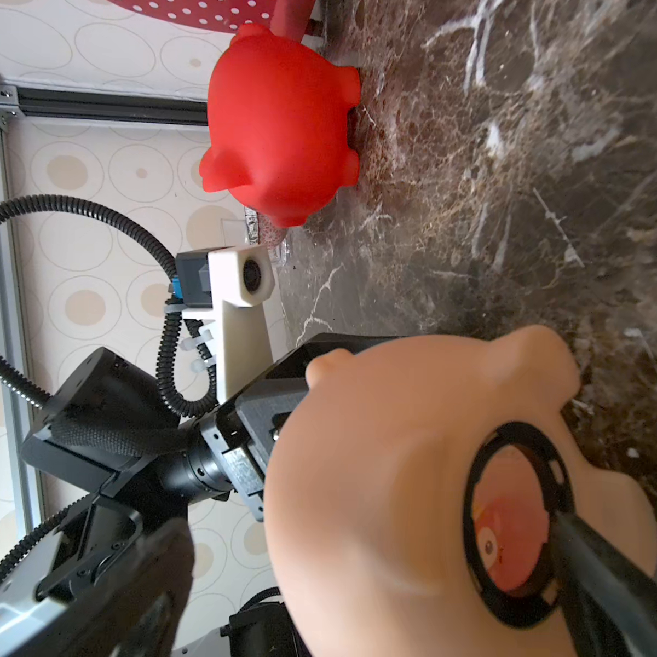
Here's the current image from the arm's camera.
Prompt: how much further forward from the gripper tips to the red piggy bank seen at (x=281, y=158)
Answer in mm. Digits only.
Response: 207

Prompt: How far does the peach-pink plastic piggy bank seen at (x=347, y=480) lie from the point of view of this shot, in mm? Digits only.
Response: 87

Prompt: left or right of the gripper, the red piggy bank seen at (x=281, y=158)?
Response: left

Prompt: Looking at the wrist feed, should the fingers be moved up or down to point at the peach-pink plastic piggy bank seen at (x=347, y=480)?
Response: up

